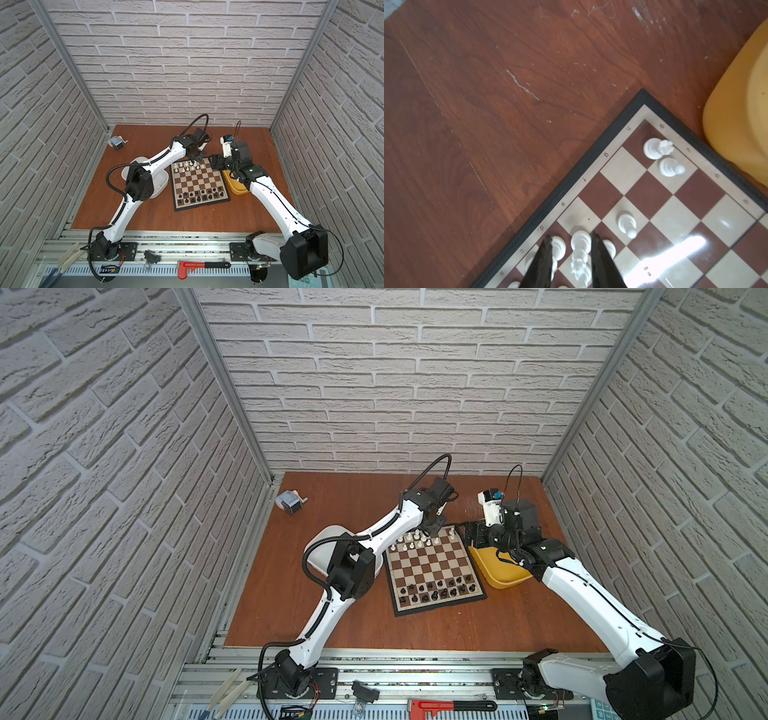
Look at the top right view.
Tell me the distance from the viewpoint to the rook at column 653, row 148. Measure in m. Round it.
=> 0.15 metres
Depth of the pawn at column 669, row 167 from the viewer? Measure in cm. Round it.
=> 15 centimetres
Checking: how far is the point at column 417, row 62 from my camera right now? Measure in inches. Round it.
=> 8 inches
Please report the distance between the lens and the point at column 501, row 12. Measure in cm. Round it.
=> 20 centimetres
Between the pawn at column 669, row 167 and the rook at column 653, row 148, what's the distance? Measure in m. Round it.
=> 0.02 metres
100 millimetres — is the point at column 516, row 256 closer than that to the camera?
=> No
